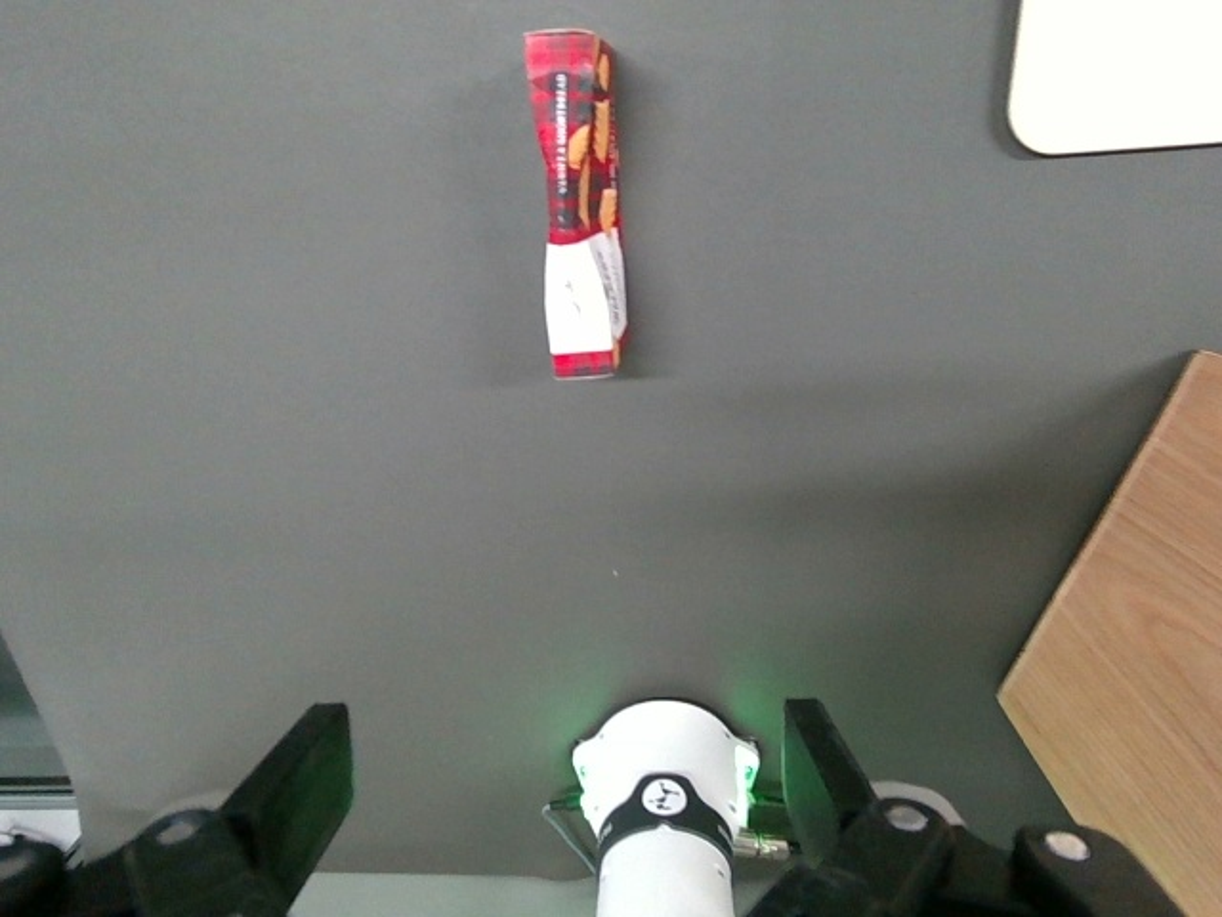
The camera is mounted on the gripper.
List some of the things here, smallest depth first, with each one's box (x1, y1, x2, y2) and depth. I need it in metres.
1. red snack box: [525, 31, 626, 378], 0.450 m
2. white rectangular board: [1008, 0, 1222, 155], 0.508 m
3. wooden board: [1001, 353, 1222, 917], 0.547 m

